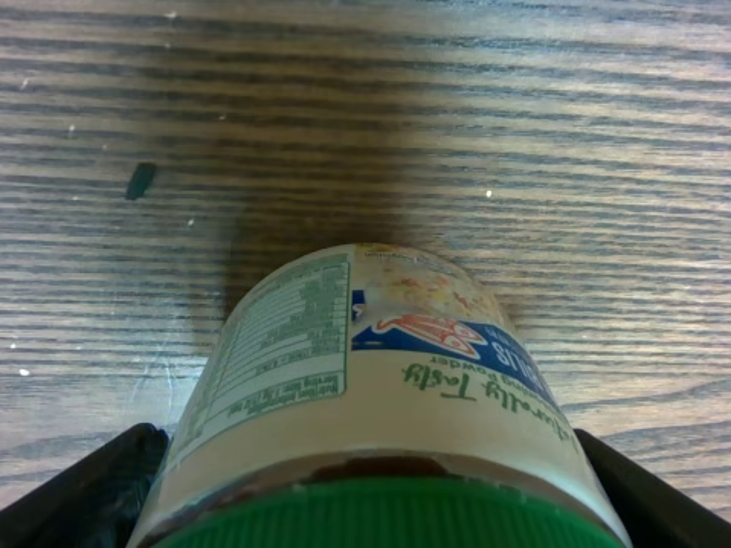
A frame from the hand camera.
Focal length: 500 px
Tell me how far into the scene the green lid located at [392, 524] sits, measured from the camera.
Estimated at 0.051 metres.
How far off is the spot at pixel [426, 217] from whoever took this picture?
The camera is 0.101 metres from the spot at pixel [426, 217].
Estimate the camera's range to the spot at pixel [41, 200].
It's roughly 0.098 metres from the lens.
